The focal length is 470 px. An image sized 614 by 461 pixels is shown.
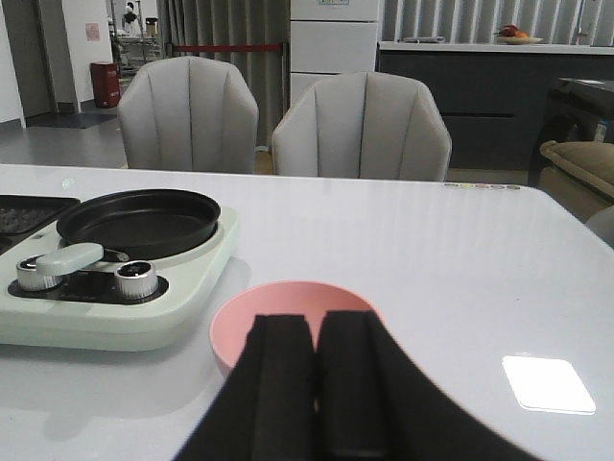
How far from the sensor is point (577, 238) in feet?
2.179

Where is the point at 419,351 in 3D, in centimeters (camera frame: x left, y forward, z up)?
(-10.3, 42.5, -11.8)

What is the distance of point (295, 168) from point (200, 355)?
36.26 inches

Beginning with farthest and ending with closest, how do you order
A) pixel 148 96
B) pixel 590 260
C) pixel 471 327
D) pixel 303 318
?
pixel 148 96 → pixel 590 260 → pixel 471 327 → pixel 303 318

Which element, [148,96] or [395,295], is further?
[148,96]

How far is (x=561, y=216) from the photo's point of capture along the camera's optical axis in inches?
29.06

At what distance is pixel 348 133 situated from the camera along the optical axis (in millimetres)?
1329

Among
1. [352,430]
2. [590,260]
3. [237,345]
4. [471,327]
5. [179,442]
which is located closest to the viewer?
[352,430]

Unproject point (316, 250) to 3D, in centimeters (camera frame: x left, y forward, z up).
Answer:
(-1.5, 61.2, -4.0)

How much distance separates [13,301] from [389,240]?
43.9 cm

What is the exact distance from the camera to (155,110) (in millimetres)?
1705

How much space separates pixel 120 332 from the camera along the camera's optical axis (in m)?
0.367

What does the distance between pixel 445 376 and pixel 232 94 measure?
1.468 meters

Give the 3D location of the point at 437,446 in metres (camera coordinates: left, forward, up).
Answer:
(-0.018, 0.065, -0.031)

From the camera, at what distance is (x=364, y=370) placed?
0.090 metres

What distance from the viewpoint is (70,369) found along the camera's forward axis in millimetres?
393

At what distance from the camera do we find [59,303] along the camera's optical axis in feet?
1.238

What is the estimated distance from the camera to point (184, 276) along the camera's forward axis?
42.1 cm

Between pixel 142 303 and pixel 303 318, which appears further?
pixel 142 303

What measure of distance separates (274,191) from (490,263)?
1.270 feet

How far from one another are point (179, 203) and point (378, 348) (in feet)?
1.662

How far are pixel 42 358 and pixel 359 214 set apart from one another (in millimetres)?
469
